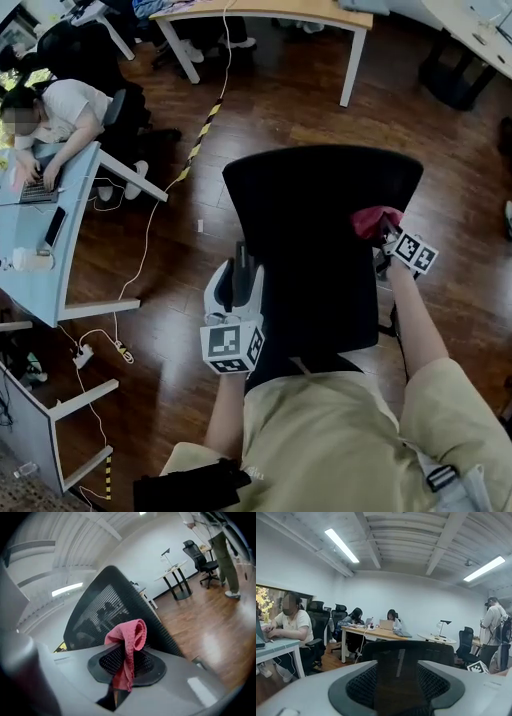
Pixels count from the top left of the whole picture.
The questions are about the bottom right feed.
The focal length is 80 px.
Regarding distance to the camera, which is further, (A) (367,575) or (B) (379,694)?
(A) (367,575)

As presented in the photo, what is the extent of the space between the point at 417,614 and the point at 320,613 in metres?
2.43

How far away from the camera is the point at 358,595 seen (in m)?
2.95

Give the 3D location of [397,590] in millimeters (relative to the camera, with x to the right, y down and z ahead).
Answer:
(429, -774, 2669)

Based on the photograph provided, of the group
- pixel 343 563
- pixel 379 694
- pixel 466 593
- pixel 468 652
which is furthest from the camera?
pixel 343 563

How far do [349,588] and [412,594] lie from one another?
2.27 m

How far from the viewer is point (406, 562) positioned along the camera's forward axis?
249.6cm

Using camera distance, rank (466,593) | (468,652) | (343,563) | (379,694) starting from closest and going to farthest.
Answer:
(379,694), (468,652), (466,593), (343,563)

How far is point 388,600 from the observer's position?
271.8 centimetres

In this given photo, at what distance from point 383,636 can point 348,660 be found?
1011 mm

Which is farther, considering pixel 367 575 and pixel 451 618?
pixel 367 575

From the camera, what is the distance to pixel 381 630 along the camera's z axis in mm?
1643

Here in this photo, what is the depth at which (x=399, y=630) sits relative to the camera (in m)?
1.62

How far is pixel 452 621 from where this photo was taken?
2.21 m

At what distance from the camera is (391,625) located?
1.76 m

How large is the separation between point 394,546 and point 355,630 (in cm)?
230.0

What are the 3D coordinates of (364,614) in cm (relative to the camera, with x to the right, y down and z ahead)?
(-67.4, 2.4, 287.2)

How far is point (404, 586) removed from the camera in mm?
2627

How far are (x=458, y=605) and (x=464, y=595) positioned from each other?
49.1 cm

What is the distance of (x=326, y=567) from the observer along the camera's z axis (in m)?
2.56

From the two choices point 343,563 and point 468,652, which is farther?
point 343,563

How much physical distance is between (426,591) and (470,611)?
1829 mm

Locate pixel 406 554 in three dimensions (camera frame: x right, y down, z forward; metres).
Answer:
(0.599, -1.783, 2.141)
